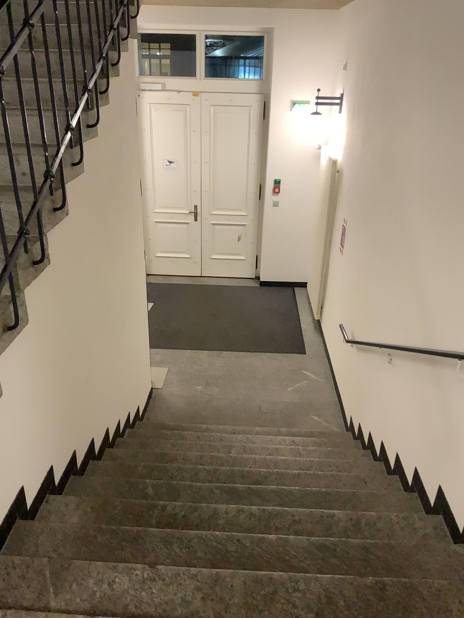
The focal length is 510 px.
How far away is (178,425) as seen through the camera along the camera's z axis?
4.43 meters

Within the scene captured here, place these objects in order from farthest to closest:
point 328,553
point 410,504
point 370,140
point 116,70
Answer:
1. point 370,140
2. point 116,70
3. point 410,504
4. point 328,553

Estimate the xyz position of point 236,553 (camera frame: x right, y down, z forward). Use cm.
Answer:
(2, 100, 205)

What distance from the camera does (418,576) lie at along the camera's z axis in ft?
6.24

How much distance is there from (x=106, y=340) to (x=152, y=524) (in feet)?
5.06

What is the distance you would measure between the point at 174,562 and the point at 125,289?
250 cm

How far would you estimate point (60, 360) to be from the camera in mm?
2613

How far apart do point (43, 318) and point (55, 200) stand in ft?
1.79

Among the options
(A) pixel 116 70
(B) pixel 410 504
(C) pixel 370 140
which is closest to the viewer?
(B) pixel 410 504

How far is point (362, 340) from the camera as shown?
3.99 metres

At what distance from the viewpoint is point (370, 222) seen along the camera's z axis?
413 centimetres

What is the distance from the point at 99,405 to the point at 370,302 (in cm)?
213

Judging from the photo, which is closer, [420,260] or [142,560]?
[142,560]

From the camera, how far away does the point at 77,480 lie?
2.82 m

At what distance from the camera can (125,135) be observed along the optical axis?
3842mm

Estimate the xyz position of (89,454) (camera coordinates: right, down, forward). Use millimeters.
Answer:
(-894, 958, 3238)

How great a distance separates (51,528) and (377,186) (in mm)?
3185

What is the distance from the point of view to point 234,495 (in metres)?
2.70

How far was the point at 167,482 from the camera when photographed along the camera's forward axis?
9.30 feet

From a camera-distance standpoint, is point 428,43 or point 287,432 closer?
point 428,43

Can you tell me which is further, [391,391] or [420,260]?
[391,391]

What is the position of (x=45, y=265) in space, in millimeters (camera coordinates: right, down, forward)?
(-839, -166, 2324)

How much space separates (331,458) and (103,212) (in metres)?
2.24
